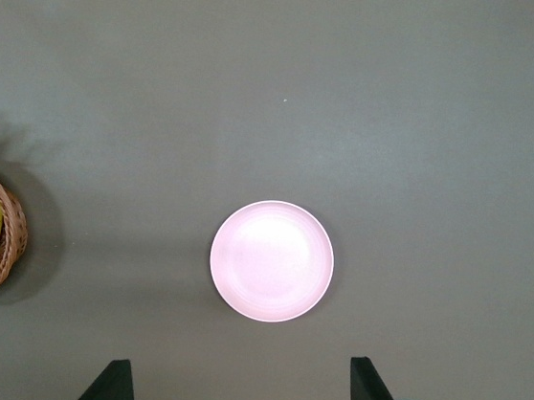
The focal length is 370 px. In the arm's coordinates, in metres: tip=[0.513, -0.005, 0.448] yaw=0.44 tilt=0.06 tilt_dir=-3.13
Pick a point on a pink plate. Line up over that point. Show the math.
Pink plate: at (271, 249)
Going straight down, the gripper lands at: (272, 243)
Gap right in the picture ~ -0.001 m
Gap up in the picture ~ -0.009 m
Picture right, in the arm's axes = (cos(yaw), sin(yaw)) = (cos(0.44), sin(0.44)) = (0.905, 0.426)
Picture up, in the arm's axes = (-sin(yaw), cos(yaw)) = (-0.426, 0.905)
Move = gap right * picture right + gap up * picture up = -0.001 * (0.905, 0.426) + (-0.009) * (-0.426, 0.905) = (0.003, -0.009) m
New position = tip + move = (0.513, -0.005) + (0.003, -0.009) = (0.516, -0.014) m
Distance to move = sqrt(0.003**2 + (-0.009)**2) = 0.009 m
Lined up before moving (within 0.02 m)? 0.009 < 0.02, so yes
